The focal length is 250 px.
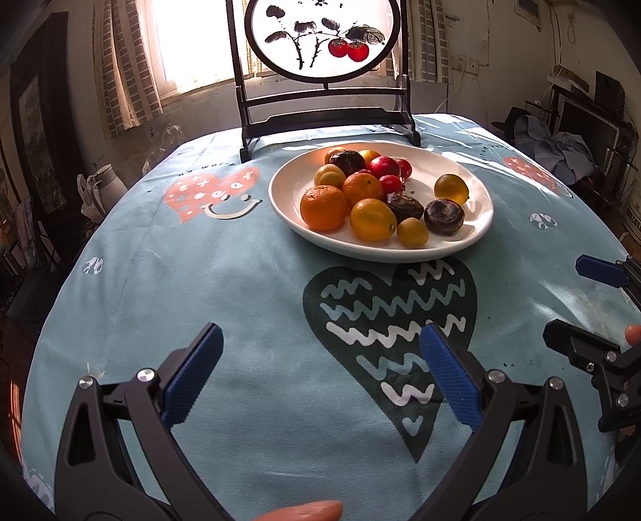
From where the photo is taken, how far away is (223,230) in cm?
26.3

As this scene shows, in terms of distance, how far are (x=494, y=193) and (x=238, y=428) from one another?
1.288 ft

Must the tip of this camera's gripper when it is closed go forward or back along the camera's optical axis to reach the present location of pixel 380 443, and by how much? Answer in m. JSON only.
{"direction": "back", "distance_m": 0.021}

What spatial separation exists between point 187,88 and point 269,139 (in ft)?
2.454

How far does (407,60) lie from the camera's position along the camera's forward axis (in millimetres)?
374

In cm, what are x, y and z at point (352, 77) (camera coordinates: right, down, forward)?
(6.3, -35.0, 39.6)

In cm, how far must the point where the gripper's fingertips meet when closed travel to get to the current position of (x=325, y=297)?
6.2

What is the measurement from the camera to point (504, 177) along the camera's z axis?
0.993ft

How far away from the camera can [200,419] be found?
4.83 inches

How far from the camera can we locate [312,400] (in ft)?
0.443

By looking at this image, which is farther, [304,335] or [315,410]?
[304,335]

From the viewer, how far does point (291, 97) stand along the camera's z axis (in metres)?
0.421

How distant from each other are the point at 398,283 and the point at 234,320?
5.35 inches

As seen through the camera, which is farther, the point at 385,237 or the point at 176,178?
the point at 176,178

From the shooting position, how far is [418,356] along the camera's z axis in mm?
151

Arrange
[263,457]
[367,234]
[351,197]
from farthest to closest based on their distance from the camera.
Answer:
1. [351,197]
2. [367,234]
3. [263,457]

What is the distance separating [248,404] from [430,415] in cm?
11.6

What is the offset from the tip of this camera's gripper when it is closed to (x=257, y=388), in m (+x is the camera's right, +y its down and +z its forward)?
(-0.041, 0.055, 0.011)

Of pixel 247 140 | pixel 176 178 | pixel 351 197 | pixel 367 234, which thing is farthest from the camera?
pixel 247 140

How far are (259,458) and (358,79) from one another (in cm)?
122.5

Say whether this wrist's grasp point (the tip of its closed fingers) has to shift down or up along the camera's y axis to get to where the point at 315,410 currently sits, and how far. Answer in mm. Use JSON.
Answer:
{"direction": "down", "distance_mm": 61}

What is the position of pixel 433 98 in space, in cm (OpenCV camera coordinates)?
(54.4, -74.7, 92.0)

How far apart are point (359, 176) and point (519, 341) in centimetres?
21.6

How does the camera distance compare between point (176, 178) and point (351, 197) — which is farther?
point (176, 178)

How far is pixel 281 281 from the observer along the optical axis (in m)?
0.206

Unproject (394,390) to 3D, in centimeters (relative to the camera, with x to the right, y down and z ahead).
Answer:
(4.7, 8.8, 13.5)

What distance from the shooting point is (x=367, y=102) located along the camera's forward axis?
97.6 cm
